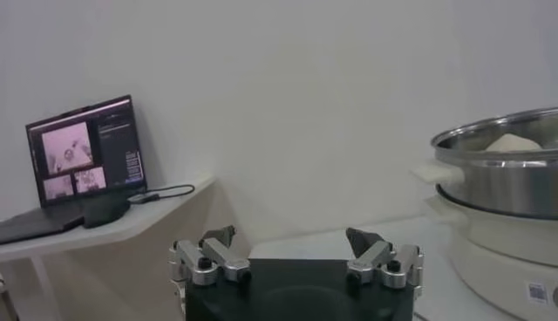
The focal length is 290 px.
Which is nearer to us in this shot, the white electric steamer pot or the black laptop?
the white electric steamer pot
